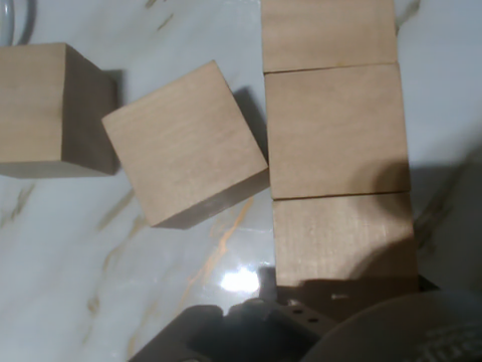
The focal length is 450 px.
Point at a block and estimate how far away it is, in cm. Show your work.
Pixel: (193, 161)
Opposite edges: (130, 180), (244, 121)
Size in the image = √((244 − 130)² + (180 − 121)²) = 128 px
Real size ≈ 5.9 cm
Distance = focal length × real size / size in the image = 450 × 5.9 / 128 = 20.7 cm
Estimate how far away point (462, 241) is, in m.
0.24
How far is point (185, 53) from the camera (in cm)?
27.5
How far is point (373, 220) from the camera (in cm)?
19.5
